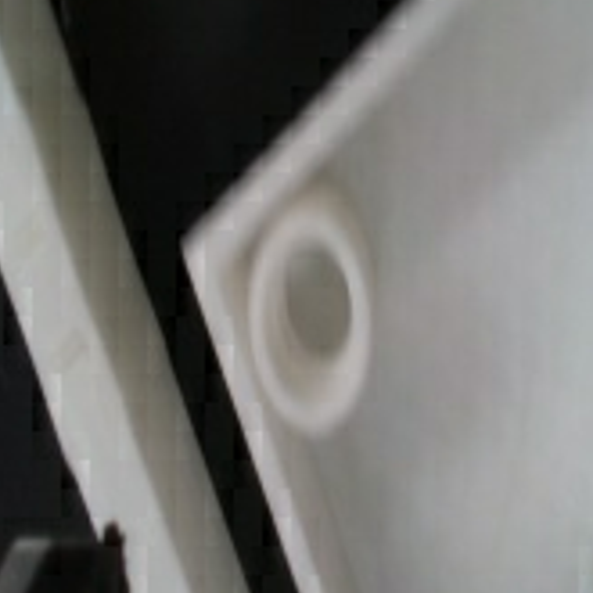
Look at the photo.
What's the distance from my viewpoint to the slab located at (512, 210)? approx. 16.1 cm
Could you estimate how far the white bar located at (62, 282) is from the camera? approx. 16.1 cm
How far does the camera sit from the spot at (224, 407)? approx. 18.8 cm
